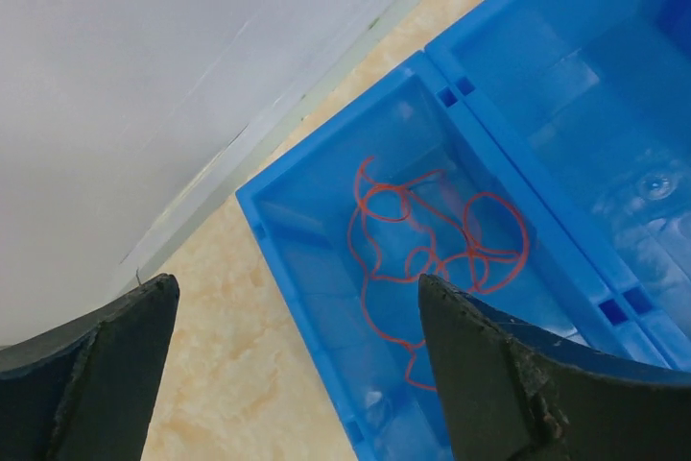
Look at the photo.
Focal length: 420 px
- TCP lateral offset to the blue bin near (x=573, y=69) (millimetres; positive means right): 202
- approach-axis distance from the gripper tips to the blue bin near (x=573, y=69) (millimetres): 202
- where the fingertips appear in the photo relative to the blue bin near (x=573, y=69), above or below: below
